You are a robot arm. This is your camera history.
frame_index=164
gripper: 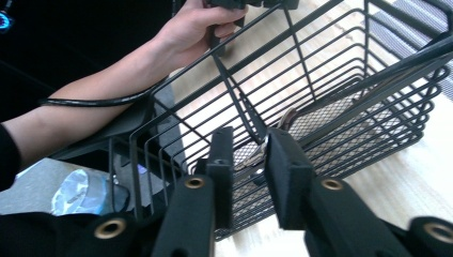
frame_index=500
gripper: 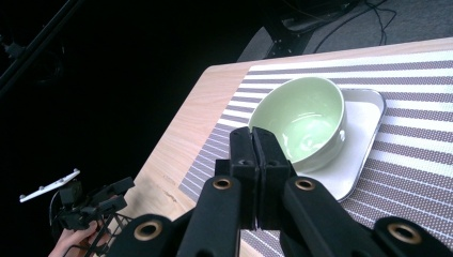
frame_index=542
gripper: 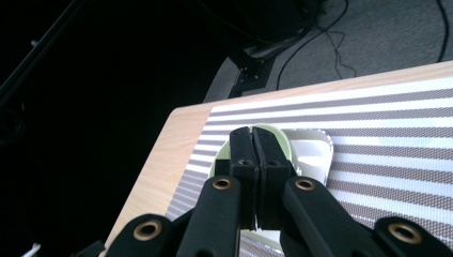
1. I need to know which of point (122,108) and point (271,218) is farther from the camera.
Point (122,108) is the farther one.
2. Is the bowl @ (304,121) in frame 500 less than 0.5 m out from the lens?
Yes
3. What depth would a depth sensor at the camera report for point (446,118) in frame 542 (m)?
Looks like 0.224 m.
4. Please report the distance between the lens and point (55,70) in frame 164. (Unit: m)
Close to 1.002 m.
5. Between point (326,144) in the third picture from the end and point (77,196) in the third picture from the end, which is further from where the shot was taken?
That's point (77,196) in the third picture from the end.
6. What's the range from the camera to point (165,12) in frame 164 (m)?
The depth is 1.026 m.
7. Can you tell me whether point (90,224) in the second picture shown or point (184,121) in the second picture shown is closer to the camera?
That would be point (90,224) in the second picture shown.
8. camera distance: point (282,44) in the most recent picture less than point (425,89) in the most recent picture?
No
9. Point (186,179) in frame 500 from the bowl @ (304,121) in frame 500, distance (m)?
About 0.251 m, straight-line.
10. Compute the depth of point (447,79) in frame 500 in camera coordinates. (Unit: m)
Close to 0.246 m.
